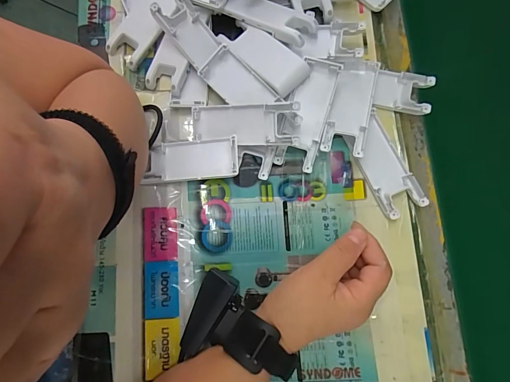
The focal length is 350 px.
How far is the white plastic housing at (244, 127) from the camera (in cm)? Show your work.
Endpoints: (193, 127), (295, 124)
True size ≈ 9.7 cm
Apparent size = √((295 − 193)² + (127 − 124)²) = 102 px
Depth = focal length × true size / apparent size = 350 × 9.7 / 102 = 33.3 cm
